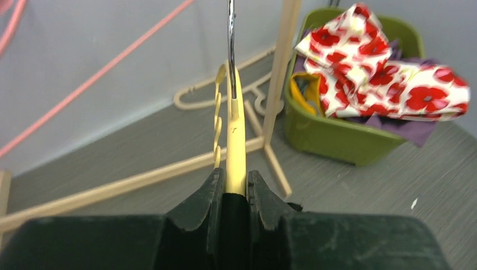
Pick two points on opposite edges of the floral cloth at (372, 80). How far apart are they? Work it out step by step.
Real size ≈ 29.0 cm
Edges: (309, 34), (427, 120)
Size in pixels = sqrt((427 - 309)^2 + (120 - 34)^2) = 146 px
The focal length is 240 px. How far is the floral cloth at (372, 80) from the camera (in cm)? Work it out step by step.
Depth = focal length * real size / size in pixels = 240 * 29.0 / 146 = 47.7 cm
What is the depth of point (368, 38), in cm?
51.3
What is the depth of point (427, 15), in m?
0.615
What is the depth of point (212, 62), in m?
0.696
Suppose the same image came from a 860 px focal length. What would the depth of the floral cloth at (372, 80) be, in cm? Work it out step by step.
Depth = focal length * real size / size in pixels = 860 * 29.0 / 146 = 170.8 cm
